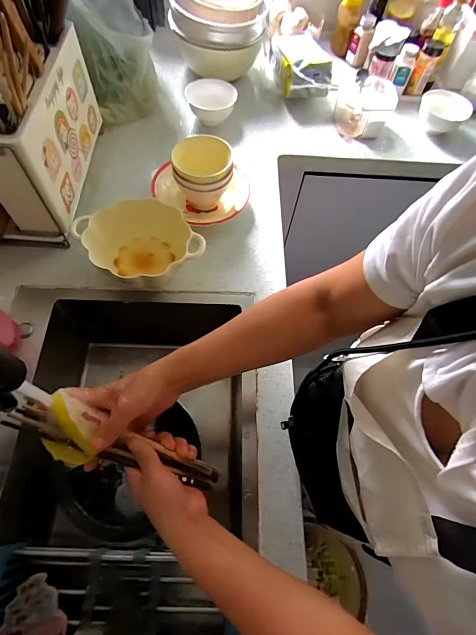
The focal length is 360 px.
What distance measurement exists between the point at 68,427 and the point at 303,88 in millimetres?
971

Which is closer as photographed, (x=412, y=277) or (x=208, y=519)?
(x=412, y=277)

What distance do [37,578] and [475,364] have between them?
2.129ft

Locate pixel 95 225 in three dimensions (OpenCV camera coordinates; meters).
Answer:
(-0.260, -0.168, 0.654)

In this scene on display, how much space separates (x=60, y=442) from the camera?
39.3cm

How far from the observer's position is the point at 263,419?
1.938 ft

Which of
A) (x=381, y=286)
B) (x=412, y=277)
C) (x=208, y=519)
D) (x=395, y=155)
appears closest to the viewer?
(x=412, y=277)

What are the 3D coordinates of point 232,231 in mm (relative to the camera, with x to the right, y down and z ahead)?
(-11, -185, 768)

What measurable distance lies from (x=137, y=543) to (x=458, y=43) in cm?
136.8

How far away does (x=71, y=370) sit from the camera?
0.85 metres

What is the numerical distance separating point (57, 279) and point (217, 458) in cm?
74.0

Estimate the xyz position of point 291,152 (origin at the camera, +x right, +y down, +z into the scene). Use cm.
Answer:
(13.6, -41.9, 90.4)

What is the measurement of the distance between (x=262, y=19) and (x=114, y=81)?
418 mm

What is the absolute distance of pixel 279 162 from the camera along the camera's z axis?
2.961 feet

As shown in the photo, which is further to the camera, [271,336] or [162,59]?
[162,59]

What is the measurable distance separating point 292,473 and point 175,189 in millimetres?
595

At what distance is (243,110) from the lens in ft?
3.30

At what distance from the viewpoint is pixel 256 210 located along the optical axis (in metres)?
0.79

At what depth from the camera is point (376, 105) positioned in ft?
2.84

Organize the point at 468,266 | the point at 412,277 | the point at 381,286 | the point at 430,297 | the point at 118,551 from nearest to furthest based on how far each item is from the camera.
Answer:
1. the point at 468,266
2. the point at 430,297
3. the point at 412,277
4. the point at 381,286
5. the point at 118,551

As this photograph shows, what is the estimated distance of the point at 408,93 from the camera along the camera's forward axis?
1.00m

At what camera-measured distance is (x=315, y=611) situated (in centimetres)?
32.0

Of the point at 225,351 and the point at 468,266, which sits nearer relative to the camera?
the point at 468,266
